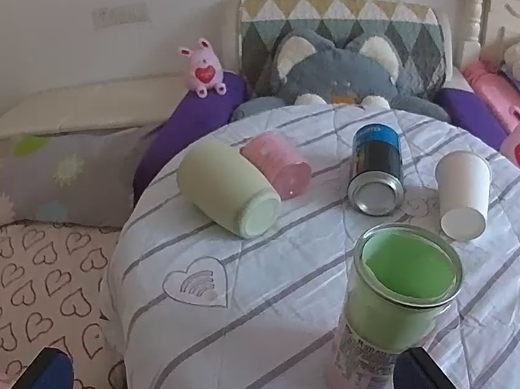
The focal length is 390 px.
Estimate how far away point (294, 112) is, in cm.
61.6
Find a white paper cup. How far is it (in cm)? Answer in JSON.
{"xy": [461, 173], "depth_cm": 37.3}
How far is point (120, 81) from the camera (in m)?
1.535
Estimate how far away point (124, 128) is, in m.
1.256
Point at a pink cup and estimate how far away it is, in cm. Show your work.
Location: (272, 153)
Edge pixels: (256, 137), (304, 190)
Apparent span = sqrt((304 - 256)^2 + (190 - 137)^2) = 72 px
True span: about 8.5 cm
Depth = focal length * true span / apparent span = 390 * 8.5 / 72 = 46.0 cm
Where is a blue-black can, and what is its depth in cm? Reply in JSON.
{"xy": [377, 187], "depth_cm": 39.4}
